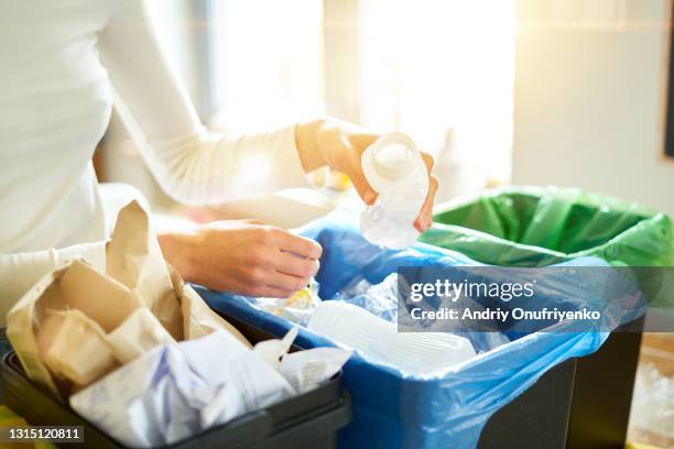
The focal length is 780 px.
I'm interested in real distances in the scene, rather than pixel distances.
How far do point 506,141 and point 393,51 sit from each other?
375 mm

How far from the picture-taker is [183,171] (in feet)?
3.55

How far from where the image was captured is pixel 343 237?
1034 mm

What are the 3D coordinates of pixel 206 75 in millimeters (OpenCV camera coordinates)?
(-403, -461, 2414)

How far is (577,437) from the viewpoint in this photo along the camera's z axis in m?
0.95

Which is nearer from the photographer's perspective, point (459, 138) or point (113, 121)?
point (459, 138)

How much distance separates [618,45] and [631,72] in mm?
54

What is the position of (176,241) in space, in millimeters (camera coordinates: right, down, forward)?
(-166, 18, 811)

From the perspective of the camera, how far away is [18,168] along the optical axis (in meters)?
0.88

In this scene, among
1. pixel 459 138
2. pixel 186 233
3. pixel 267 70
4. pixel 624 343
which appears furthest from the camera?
pixel 267 70

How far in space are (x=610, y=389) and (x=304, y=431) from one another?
57 centimetres

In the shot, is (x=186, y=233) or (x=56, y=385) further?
(x=186, y=233)

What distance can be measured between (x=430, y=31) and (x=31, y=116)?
3.84 feet

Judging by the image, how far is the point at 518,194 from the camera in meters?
1.32

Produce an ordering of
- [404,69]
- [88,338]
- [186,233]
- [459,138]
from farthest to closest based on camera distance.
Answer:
[404,69] > [459,138] > [186,233] > [88,338]

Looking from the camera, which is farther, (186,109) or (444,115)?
(444,115)

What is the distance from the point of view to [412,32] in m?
1.89

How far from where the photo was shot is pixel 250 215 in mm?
2303

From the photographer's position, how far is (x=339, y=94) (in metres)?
2.05

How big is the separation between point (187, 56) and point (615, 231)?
158cm

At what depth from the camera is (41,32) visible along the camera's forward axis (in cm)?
87

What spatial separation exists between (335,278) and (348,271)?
0.02 meters

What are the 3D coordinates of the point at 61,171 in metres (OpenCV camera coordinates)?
(-0.32, -0.06, 0.91)
